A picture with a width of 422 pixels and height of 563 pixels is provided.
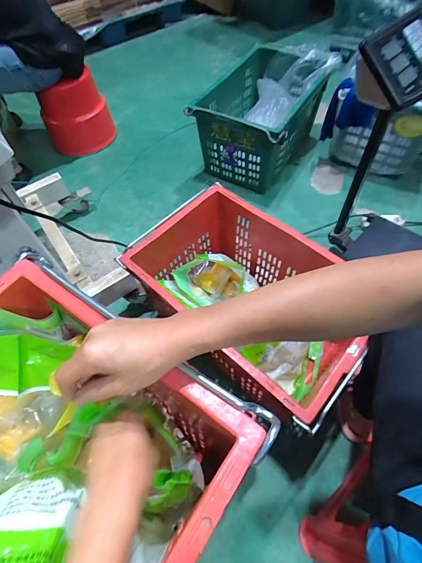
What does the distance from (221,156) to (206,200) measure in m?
0.414

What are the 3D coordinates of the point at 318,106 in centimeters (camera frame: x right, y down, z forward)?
(50.6, -82.3, 149.3)

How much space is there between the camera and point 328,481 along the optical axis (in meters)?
0.765

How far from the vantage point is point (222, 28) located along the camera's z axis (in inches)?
86.35

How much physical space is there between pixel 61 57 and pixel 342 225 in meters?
1.199

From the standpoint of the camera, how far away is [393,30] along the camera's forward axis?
61.6 centimetres

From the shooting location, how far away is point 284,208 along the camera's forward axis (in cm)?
128.0

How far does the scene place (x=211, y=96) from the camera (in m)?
1.213

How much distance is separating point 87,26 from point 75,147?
1.019 meters

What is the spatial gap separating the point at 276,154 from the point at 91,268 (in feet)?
2.686

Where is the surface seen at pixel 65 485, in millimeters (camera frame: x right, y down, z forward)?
(-154, 217, 337)

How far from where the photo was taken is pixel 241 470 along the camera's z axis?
0.272 metres

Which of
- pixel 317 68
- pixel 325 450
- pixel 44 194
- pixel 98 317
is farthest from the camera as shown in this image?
pixel 317 68

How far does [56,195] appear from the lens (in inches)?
46.14

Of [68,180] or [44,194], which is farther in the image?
[68,180]

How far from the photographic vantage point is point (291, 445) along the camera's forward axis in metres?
0.815

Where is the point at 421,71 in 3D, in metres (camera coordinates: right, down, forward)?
(0.418, -0.417, 0.629)

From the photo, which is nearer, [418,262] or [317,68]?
[418,262]

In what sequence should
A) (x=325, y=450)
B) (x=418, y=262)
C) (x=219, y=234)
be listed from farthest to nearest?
(x=219, y=234) → (x=325, y=450) → (x=418, y=262)

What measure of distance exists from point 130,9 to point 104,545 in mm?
2581

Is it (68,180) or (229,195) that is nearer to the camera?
(229,195)

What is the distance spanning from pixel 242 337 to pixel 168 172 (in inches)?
48.16

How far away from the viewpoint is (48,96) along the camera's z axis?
4.198 ft
